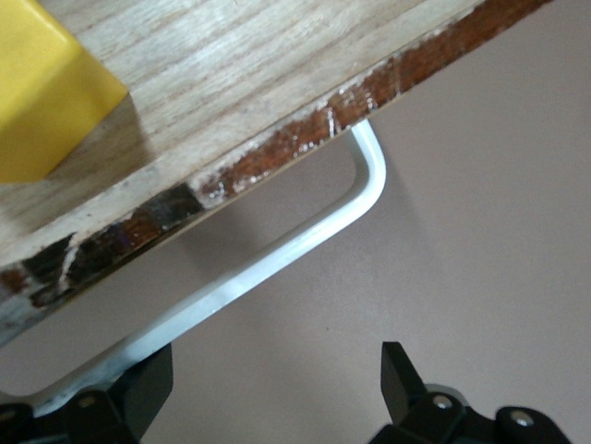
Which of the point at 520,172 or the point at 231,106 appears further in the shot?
the point at 520,172

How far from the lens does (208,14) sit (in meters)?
0.144

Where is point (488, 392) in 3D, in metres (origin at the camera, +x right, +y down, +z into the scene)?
(0.171, 0.150, 0.321)

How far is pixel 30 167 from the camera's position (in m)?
0.120

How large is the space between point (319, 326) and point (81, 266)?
0.213m

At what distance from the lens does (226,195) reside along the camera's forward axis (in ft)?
0.317

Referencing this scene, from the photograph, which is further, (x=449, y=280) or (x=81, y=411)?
(x=449, y=280)

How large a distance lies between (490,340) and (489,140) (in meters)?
0.175

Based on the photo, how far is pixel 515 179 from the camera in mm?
307

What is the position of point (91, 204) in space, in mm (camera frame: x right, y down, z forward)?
(-59, -6, 101)

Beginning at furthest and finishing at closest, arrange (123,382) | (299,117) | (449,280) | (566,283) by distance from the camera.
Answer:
(566,283) > (449,280) > (123,382) > (299,117)

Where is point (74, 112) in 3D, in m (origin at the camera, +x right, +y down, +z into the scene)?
(-0.072, -0.036, 0.114)

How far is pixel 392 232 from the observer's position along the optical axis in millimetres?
289

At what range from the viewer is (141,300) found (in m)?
0.255

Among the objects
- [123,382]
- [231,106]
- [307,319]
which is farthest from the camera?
[307,319]

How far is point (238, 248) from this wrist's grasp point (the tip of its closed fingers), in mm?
116

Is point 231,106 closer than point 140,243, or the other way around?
point 140,243

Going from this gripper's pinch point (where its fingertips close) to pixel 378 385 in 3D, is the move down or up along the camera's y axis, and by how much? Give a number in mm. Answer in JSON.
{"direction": "down", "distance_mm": 71}

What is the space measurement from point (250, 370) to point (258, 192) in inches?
5.37

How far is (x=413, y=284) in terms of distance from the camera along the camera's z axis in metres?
0.297

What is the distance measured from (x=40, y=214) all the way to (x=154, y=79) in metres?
0.070

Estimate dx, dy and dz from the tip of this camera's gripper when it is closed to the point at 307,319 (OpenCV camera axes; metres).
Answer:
(0.018, 0.011, 0.117)

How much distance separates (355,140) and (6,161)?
0.108m

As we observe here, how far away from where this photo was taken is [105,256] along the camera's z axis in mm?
97

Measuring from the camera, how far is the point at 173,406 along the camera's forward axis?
26.6cm

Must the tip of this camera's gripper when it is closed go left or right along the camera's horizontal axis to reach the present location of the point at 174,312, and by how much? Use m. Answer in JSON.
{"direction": "left", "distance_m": 0.034}

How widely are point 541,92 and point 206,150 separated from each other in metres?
0.326
